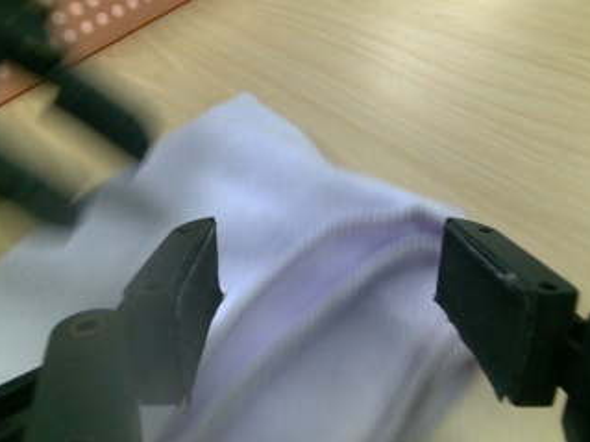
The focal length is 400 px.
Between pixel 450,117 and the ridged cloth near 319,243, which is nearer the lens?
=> the ridged cloth near 319,243
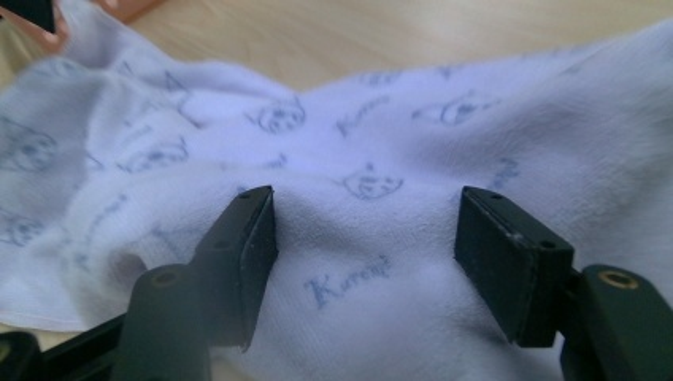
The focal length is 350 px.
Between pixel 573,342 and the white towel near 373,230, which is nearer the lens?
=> pixel 573,342
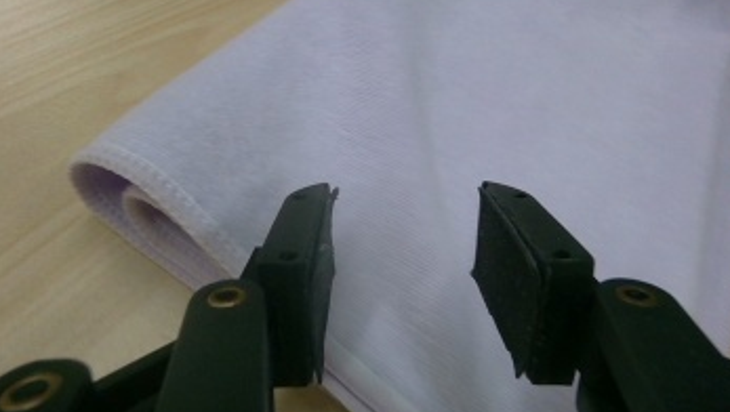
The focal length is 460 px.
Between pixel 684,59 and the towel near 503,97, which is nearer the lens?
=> the towel near 503,97
